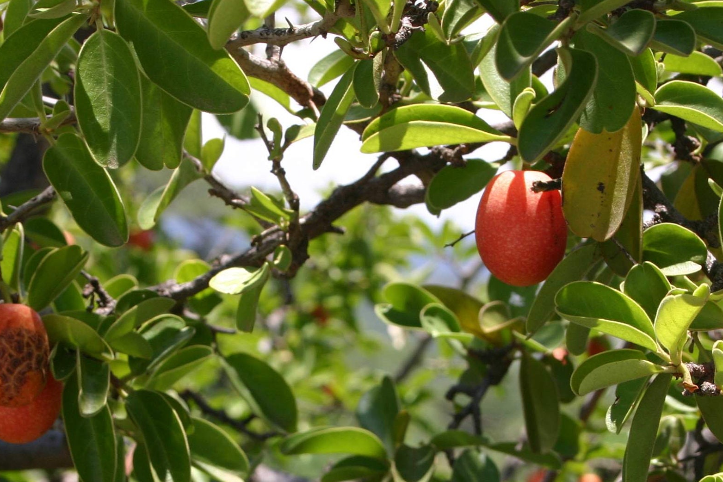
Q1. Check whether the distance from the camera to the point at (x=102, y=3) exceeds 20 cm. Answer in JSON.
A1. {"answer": true}

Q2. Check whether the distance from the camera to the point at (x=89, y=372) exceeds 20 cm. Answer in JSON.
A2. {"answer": true}

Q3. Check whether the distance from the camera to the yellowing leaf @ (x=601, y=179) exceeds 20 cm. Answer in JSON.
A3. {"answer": true}

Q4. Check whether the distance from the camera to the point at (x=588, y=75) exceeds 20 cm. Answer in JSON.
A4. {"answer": true}

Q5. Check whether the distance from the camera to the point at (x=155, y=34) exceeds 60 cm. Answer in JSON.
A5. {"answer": false}

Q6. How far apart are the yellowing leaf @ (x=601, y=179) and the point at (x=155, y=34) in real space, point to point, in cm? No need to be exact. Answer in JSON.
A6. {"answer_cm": 13}

